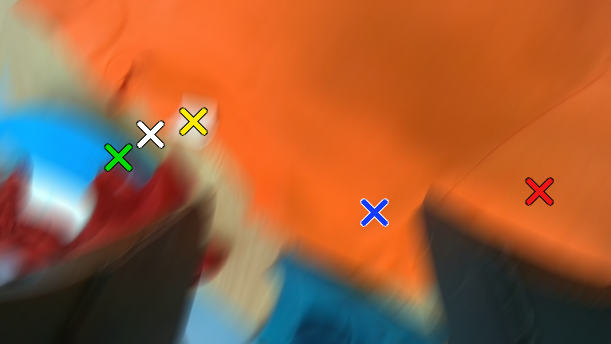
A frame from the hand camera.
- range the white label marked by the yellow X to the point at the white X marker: 86 millimetres
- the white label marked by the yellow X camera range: 280 millimetres
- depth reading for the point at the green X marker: 331 millimetres
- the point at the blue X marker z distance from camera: 245 millimetres
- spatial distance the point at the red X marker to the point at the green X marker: 318 millimetres
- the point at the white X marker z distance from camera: 343 millimetres
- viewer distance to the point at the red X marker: 188 millimetres
